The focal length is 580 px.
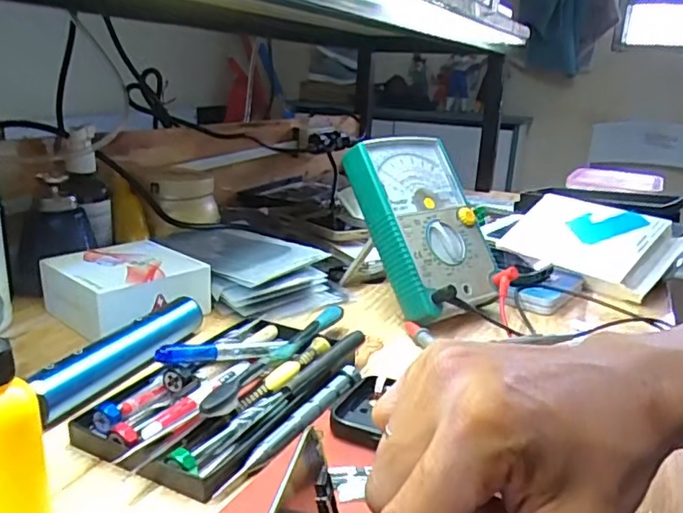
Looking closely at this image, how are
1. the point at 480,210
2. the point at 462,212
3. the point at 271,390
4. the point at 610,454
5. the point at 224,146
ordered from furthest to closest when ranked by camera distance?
the point at 480,210
the point at 224,146
the point at 462,212
the point at 271,390
the point at 610,454

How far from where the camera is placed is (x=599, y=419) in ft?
0.624

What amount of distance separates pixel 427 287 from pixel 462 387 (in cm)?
29.4

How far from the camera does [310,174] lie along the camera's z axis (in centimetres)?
111.8

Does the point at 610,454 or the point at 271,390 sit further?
the point at 271,390

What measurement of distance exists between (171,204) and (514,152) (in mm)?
2139

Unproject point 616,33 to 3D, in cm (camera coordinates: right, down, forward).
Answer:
(113.9, -92.4, 240.1)

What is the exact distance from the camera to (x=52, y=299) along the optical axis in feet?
1.604

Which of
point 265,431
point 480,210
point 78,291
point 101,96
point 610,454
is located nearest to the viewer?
point 610,454

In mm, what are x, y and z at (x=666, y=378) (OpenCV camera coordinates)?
(122, 46, 218)

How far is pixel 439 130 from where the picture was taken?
7.452 feet

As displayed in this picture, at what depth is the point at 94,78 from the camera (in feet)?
2.118

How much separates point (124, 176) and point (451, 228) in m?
0.345

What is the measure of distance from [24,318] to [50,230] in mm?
97

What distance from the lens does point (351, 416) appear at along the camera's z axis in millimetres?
353

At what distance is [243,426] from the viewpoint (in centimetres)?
32.9

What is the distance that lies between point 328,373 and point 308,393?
0.99 inches

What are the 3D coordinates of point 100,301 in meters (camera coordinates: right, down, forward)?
(-0.179, 0.033, 0.431)

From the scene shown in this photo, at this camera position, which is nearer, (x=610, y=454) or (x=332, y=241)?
(x=610, y=454)

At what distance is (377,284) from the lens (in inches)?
23.88

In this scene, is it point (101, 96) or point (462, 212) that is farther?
point (101, 96)

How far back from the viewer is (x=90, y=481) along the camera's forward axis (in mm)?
298

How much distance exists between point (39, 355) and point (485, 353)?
35.9 centimetres
